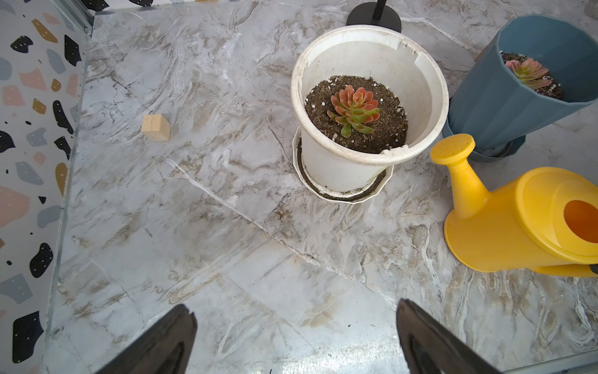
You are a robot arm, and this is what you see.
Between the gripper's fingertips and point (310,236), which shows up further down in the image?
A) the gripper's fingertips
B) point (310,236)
A)
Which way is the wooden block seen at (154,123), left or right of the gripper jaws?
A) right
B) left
B)
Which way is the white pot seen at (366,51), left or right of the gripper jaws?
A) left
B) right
B)
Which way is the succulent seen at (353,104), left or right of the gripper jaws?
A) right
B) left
A)
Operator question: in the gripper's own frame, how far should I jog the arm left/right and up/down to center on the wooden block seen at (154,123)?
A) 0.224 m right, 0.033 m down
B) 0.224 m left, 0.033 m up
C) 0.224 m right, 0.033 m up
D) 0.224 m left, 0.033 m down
B)
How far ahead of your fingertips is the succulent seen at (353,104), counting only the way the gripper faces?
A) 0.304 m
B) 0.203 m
B)
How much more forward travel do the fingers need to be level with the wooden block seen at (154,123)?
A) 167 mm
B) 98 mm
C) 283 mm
C)
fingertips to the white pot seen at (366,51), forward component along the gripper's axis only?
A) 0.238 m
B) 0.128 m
A)
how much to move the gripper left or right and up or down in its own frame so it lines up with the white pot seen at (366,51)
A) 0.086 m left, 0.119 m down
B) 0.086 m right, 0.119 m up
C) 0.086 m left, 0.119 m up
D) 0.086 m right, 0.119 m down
B)
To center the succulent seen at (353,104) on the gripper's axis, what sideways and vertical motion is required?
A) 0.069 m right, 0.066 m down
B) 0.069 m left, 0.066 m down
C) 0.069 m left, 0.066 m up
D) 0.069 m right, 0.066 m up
D)
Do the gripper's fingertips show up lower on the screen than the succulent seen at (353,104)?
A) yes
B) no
A)
